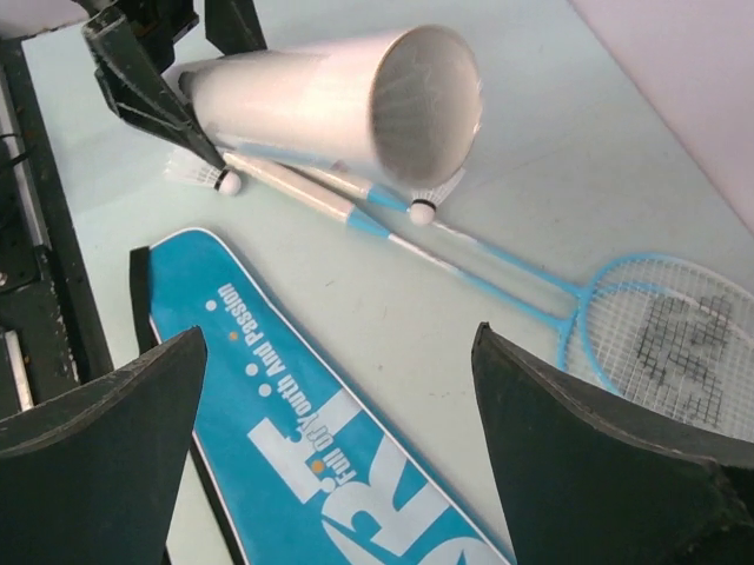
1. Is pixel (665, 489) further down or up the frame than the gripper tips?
Down.
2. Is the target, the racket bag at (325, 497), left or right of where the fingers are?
Left.
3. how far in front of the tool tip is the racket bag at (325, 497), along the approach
0.057 metres.
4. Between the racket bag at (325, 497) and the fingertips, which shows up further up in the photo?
The fingertips.
